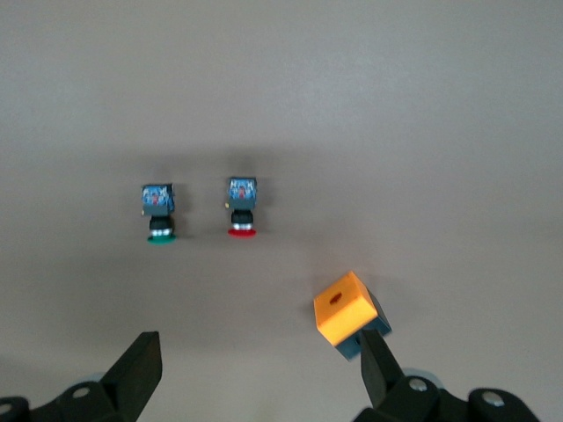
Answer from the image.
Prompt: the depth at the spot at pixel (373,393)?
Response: About 0.127 meters

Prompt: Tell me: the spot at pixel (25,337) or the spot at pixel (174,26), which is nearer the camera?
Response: The spot at pixel (174,26)

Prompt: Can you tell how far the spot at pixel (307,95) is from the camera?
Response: About 0.425 meters

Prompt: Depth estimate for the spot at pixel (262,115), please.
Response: About 0.433 meters

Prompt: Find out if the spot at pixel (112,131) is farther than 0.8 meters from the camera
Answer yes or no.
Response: No

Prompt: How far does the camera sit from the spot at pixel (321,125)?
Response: About 0.435 meters

